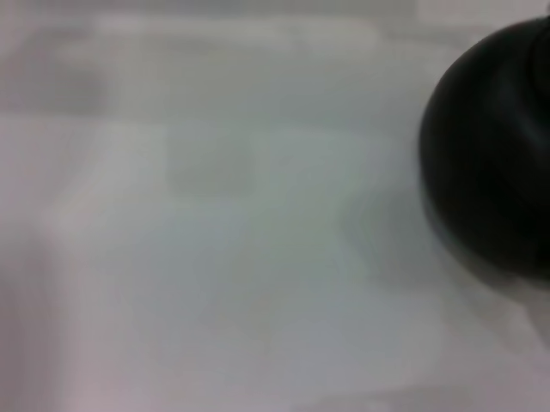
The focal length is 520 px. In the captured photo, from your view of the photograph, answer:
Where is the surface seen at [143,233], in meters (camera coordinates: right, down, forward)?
(-0.064, 0.012, 0.244)

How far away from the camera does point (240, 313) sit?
22.8 centimetres

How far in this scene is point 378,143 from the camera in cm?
28.3

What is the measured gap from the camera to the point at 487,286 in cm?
24.5

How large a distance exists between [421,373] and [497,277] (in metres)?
0.063

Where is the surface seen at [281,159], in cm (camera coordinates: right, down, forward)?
(0.0, -2.5, 27.2)

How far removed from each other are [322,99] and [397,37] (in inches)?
2.84

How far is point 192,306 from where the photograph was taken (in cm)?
22.8

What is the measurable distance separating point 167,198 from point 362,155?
104mm

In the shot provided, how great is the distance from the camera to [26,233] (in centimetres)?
23.9

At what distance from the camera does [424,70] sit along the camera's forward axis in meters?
0.314

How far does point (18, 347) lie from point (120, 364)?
0.137 feet

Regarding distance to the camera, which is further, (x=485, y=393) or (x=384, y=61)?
(x=384, y=61)

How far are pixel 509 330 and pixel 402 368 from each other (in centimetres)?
5.4

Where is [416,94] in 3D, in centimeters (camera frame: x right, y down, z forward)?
(7.9, -6.5, 30.4)

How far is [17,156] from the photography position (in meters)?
0.259

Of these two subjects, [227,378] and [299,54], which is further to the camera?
[299,54]

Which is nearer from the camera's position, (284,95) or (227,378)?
(227,378)

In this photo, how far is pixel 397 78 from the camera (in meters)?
0.309

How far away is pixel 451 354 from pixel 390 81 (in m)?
0.161

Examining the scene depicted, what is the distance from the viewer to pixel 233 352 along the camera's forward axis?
0.719 feet
